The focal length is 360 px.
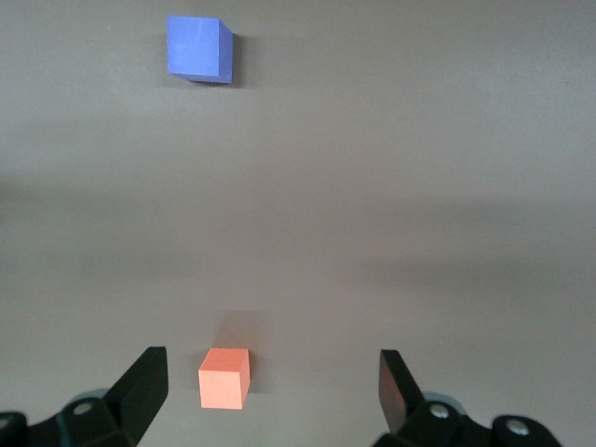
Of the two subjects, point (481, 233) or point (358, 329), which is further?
point (358, 329)

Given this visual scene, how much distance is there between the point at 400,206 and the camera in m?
0.491

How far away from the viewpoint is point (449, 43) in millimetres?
438

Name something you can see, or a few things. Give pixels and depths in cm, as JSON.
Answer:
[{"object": "orange block", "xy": [224, 377], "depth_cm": 51.2}]

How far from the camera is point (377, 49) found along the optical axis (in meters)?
0.445

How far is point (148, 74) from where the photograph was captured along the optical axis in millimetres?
468

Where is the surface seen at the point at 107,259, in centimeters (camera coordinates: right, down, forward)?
(-28.9, 5.2, 53.8)

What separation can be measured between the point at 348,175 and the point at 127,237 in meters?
0.333

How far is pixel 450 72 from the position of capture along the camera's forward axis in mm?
446

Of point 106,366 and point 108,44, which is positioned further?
point 106,366

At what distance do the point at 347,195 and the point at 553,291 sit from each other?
0.325 m

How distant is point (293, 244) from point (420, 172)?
0.198 meters

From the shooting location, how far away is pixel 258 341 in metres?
0.557

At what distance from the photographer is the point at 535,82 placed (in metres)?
0.443

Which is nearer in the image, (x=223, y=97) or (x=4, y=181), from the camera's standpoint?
(x=223, y=97)

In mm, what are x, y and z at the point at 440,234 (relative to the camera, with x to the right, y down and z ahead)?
(194, 13, 497)

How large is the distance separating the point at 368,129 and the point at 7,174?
513mm

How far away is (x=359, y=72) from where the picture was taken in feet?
1.484
